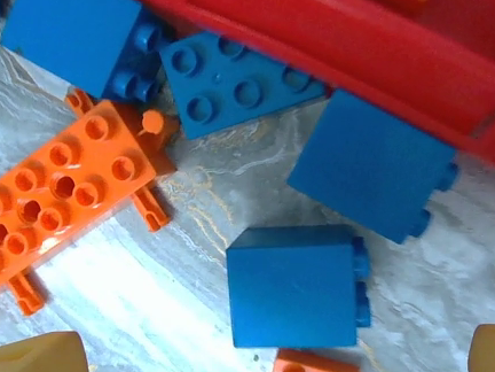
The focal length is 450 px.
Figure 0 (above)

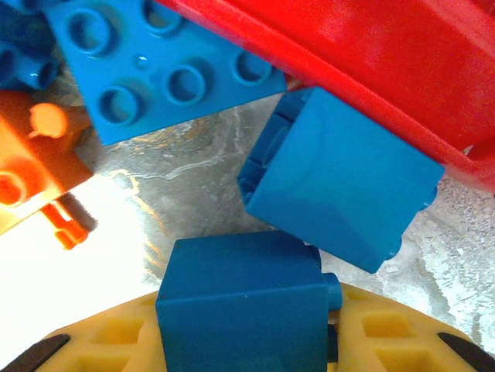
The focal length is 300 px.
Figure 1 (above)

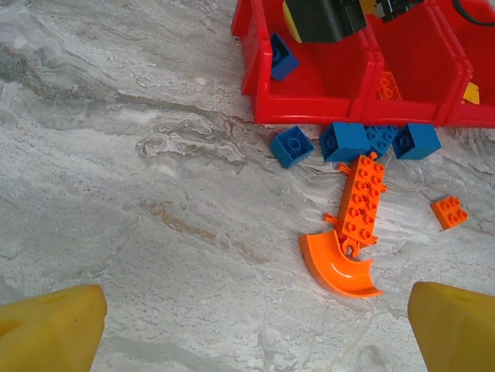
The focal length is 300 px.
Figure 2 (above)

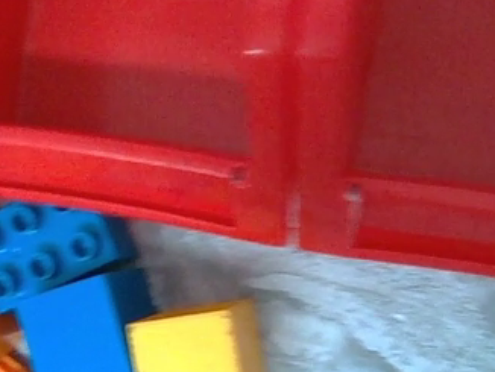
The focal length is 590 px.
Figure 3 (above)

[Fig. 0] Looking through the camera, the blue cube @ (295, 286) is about 13 centimetres away.
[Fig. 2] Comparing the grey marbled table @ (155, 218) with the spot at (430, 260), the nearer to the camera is the grey marbled table @ (155, 218).
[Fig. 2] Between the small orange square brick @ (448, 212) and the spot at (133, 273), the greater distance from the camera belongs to the small orange square brick @ (448, 212).
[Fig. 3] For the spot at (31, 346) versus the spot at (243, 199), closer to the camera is the spot at (243, 199).
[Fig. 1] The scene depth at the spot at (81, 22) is 6 centimetres.
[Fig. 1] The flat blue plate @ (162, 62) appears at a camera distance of 7 centimetres.
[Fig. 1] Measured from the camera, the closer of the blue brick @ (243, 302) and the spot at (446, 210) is the blue brick @ (243, 302).
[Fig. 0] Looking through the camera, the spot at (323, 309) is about 13 centimetres away.
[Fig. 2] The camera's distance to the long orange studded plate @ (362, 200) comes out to 30 centimetres.
